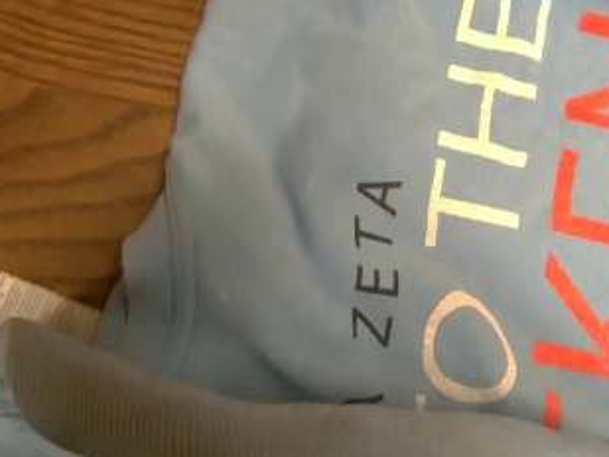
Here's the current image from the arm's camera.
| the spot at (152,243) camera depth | 20 cm |
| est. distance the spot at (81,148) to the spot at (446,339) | 13 cm |
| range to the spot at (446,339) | 21 cm |
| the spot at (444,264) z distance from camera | 21 cm |
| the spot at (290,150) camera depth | 21 cm |
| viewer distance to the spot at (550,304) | 22 cm |
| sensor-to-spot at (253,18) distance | 22 cm |
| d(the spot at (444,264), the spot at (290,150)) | 6 cm |
